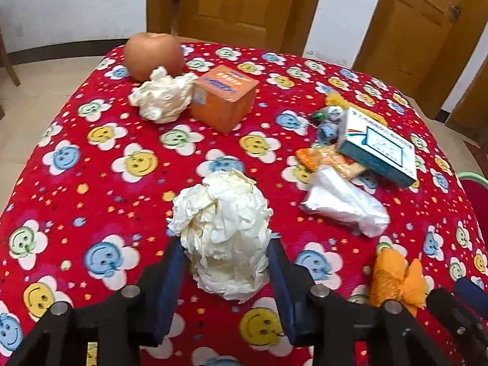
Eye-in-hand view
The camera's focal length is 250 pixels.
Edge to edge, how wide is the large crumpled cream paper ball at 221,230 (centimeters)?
About 4.4 centimeters across.

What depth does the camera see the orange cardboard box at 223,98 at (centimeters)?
I'd estimate 20.3 centimeters.

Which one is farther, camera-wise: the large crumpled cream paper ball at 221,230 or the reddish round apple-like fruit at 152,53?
Farther: the reddish round apple-like fruit

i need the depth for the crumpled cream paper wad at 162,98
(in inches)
About 7.8 inches.

